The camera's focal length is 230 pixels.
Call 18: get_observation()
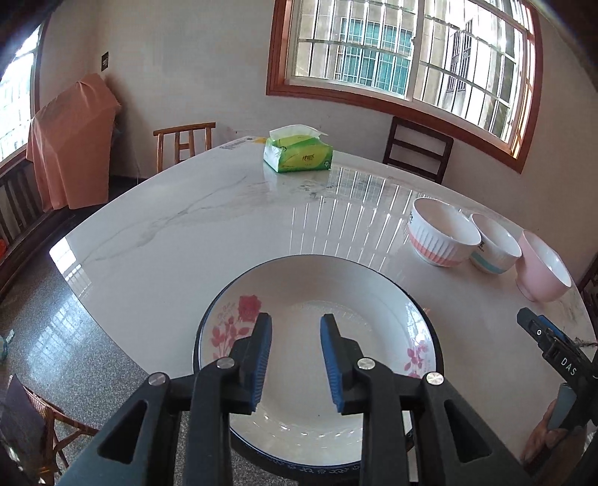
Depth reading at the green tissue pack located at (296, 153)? approximately 43.9 centimeters
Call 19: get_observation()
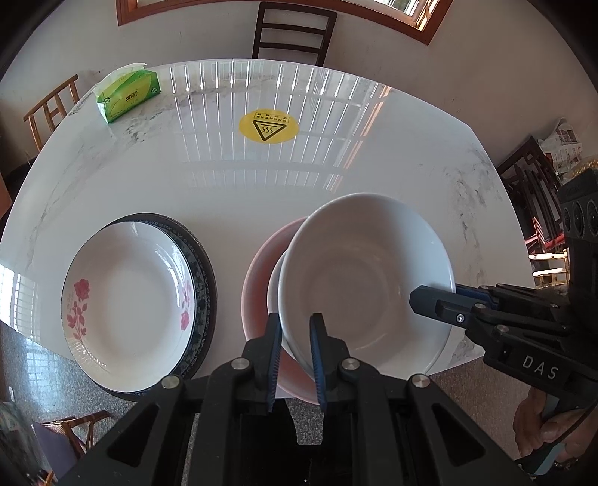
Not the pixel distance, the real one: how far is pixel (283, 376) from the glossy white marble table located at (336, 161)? approximately 29.7 centimeters
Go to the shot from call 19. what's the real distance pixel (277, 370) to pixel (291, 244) approximately 5.9 centimeters
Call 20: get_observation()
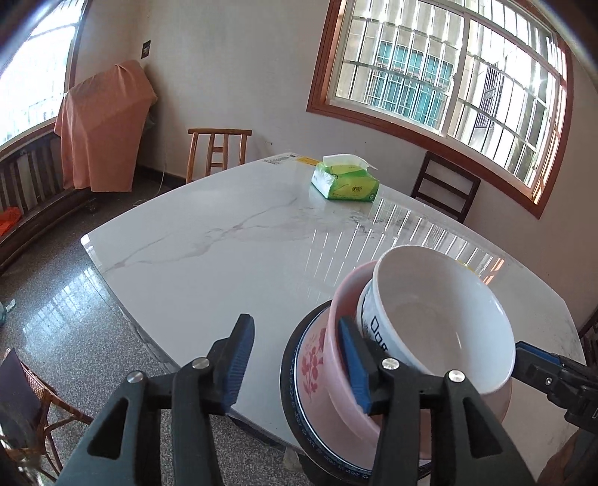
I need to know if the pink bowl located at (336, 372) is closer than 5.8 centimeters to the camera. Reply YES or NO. NO
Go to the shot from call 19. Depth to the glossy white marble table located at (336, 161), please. approximately 32.1 centimeters
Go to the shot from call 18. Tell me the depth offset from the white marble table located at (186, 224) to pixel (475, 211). approximately 17.4 centimeters
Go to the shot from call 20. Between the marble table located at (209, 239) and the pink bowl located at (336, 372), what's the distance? approximately 27.4 centimeters
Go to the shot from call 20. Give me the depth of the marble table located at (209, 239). approximately 31.1 centimeters
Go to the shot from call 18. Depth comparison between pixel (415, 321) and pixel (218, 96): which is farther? pixel (218, 96)
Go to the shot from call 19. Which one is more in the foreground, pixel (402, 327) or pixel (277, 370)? pixel (277, 370)
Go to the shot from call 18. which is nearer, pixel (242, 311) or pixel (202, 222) pixel (242, 311)
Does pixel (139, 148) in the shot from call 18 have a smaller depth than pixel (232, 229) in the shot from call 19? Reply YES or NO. NO
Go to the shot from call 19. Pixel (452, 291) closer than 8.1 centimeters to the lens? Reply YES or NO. NO
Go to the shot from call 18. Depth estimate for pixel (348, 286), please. approximately 20.3 centimeters
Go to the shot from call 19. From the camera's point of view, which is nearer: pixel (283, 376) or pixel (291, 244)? pixel (291, 244)
